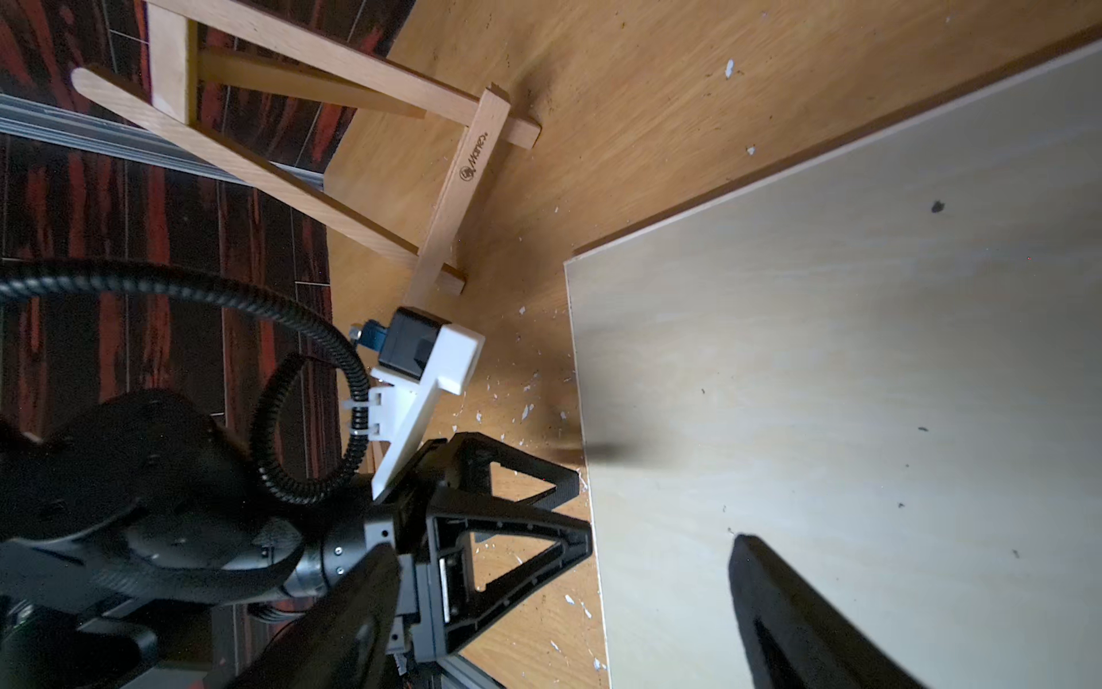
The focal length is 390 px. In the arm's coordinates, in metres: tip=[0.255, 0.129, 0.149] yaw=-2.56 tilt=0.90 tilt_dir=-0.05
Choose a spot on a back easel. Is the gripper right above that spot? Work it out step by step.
Back easel: pixel (376, 84)
Going straight down, the gripper lands at: (754, 456)
Offset right in the picture ≈ -0.216 m
Offset up in the picture ≈ 0.225 m
Picture right, in the arm's axes = (cos(yaw), sin(yaw)) = (cos(-2.56), sin(-2.56)) = (-0.836, -0.549)
Picture up, in the arm's axes = (-sin(yaw), cos(yaw)) = (0.549, -0.836)
Move = offset right * picture right + offset up * picture up = -0.216 * (-0.836, -0.549) + 0.225 * (0.549, -0.836) = (0.304, -0.070) m
New position = tip + move = (0.255, 0.129) + (0.304, -0.070) = (0.559, 0.059) m
Distance to move = sqrt(0.304^2 + (-0.070)^2) = 0.312 m
Lined up (within 0.02 m)? 0.312 >= 0.02, so no
